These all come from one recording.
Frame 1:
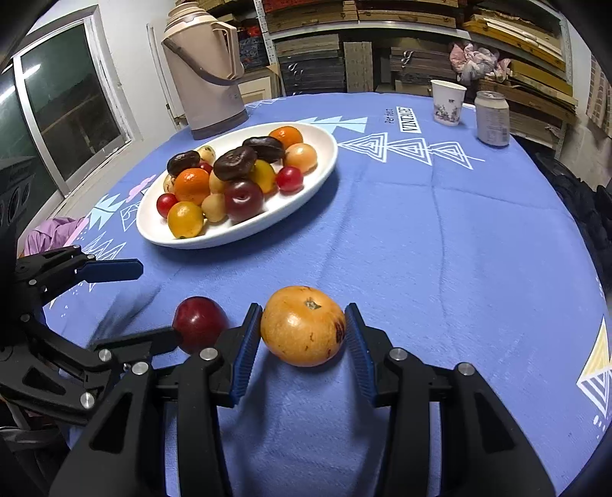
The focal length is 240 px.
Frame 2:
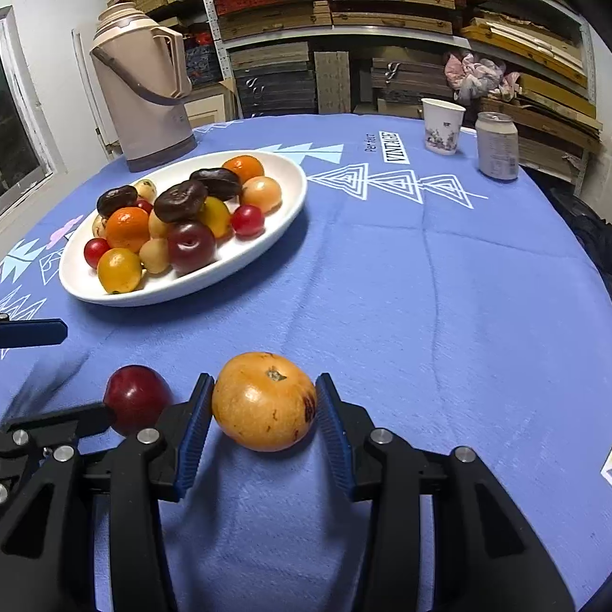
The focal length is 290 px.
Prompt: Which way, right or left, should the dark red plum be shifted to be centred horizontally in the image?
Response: Right.

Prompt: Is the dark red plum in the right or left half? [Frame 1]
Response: Left.

